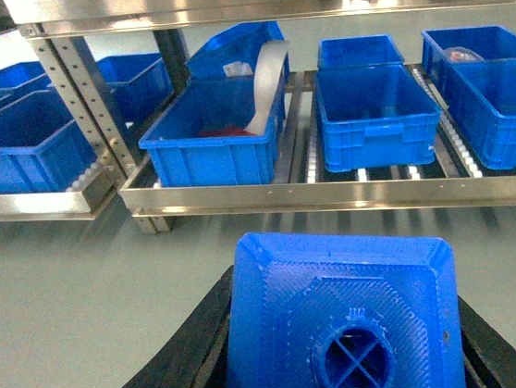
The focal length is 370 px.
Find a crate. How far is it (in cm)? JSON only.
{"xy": [374, 111], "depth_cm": 140.7}
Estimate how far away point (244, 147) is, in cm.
98.3
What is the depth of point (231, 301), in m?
0.074
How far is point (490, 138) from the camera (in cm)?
101.6
